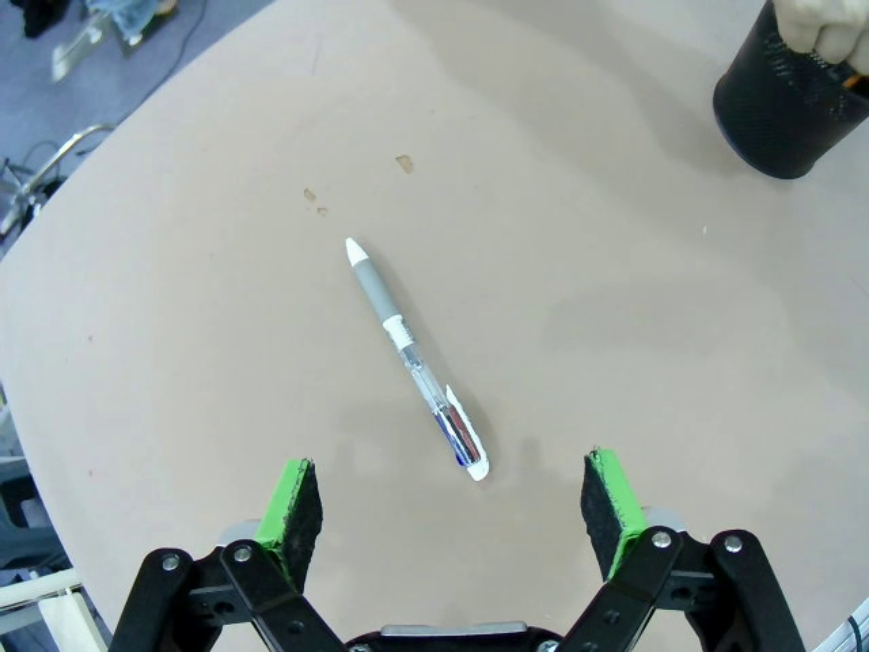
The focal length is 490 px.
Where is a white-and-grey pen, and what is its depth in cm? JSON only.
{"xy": [414, 371], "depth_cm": 24.1}
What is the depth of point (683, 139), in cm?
24.1
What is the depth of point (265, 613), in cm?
7.7
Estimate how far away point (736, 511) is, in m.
0.215
